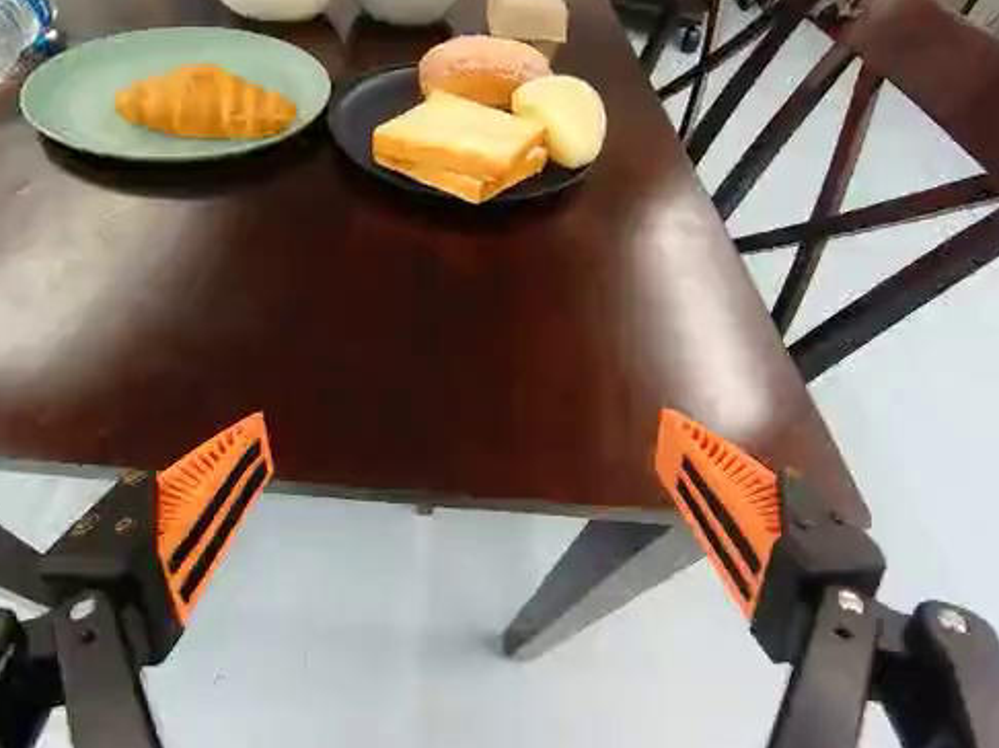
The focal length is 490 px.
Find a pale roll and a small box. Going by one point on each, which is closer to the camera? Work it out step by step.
Pale roll: at (564, 118), depth: about 42.6 cm
Small box: at (525, 9), depth: about 58.0 cm
Depths: 42.6 < 58.0
Closer: pale roll
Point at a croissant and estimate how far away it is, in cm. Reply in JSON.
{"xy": [210, 101], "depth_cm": 40.2}
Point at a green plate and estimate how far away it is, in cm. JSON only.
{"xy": [81, 130], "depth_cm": 39.2}
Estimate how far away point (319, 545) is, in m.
0.845
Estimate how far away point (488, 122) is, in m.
0.410
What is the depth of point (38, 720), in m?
0.105
